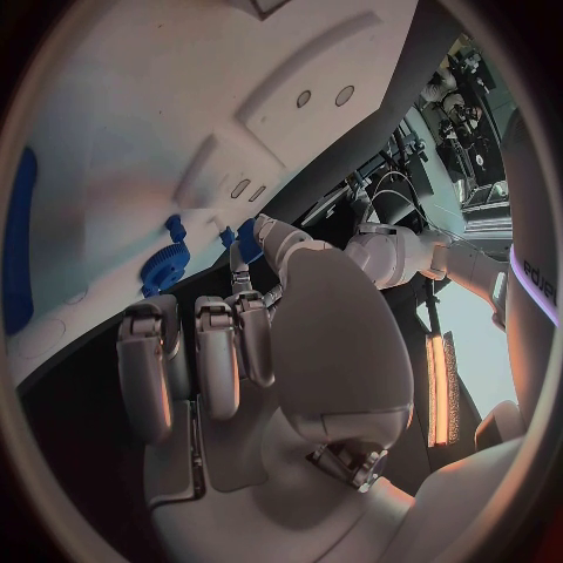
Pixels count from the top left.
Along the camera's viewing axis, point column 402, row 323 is 176 centimeters out.
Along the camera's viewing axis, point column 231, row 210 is 18 centimeters out.
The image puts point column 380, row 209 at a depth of 108 centimeters.
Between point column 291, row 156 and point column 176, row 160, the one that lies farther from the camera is point column 291, row 156.
